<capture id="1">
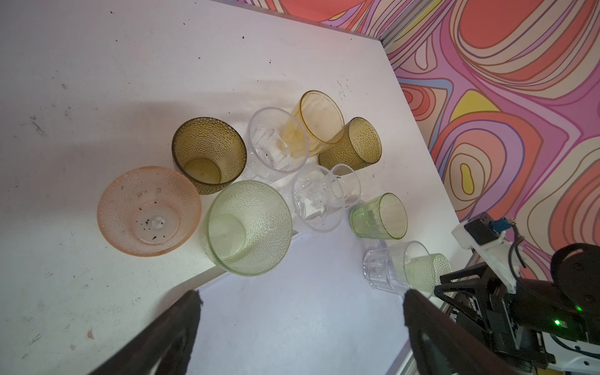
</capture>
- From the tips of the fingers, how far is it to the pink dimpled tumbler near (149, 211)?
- Approximately 22.6 centimeters
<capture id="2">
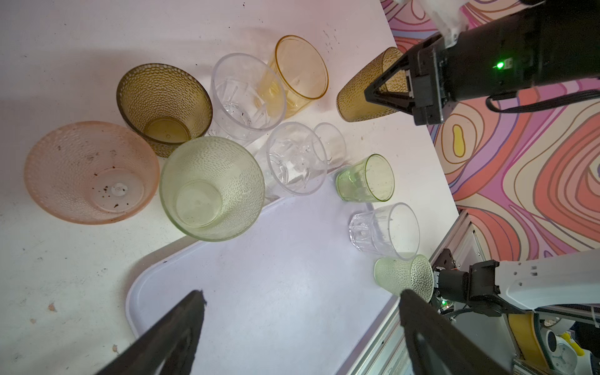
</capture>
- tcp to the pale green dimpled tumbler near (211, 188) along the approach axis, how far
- Approximately 17.6 centimeters
